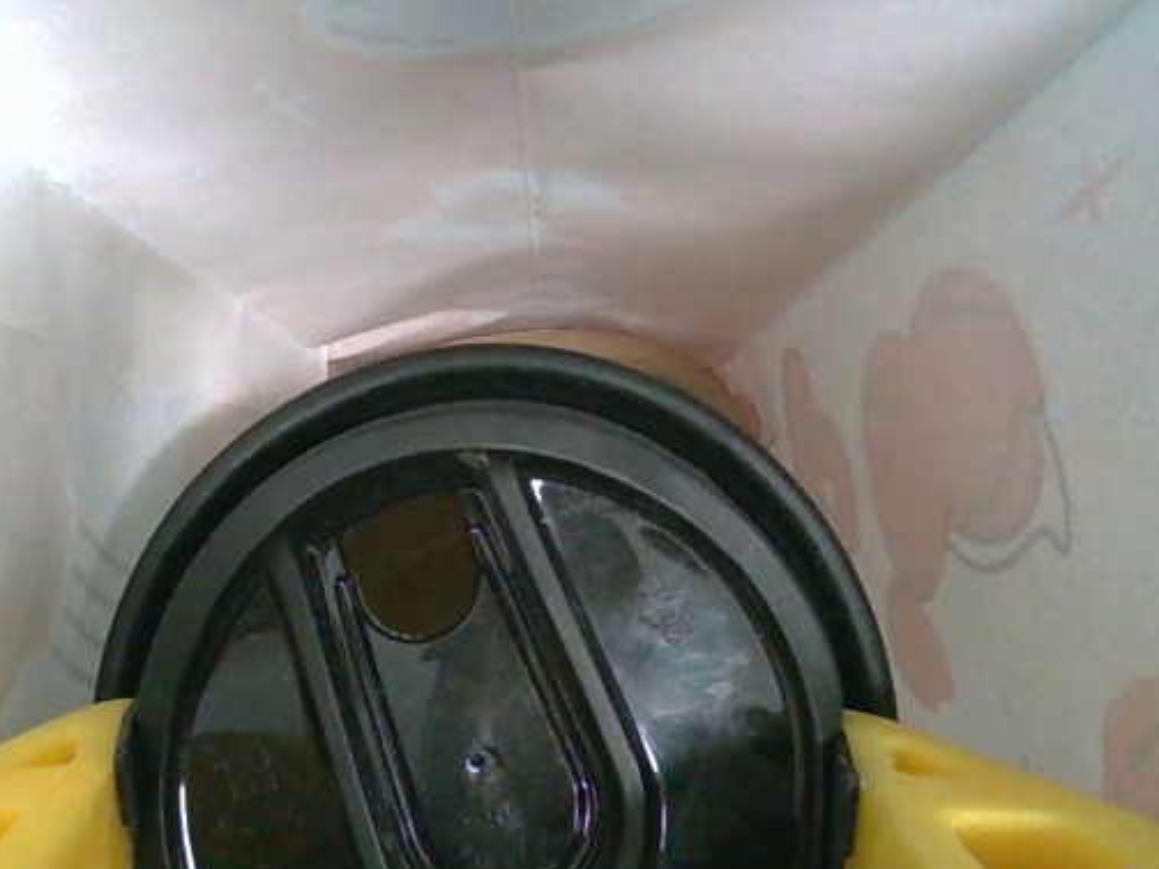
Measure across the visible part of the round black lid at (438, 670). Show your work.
True size ≈ 7.9 cm
Endpoints: (102, 672), (885, 668)
Apparent size = √((885 - 102)² + (672 - 668)²) = 783 px
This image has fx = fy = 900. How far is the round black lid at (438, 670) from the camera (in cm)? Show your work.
Depth = focal length × true size / apparent size = 900 × 7.9 / 783 = 9.1 cm
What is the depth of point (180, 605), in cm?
8.5
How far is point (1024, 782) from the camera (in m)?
0.074
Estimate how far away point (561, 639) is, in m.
0.084
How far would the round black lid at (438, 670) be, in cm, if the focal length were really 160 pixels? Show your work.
Depth = focal length × true size / apparent size = 160 × 7.9 / 783 = 1.6 cm
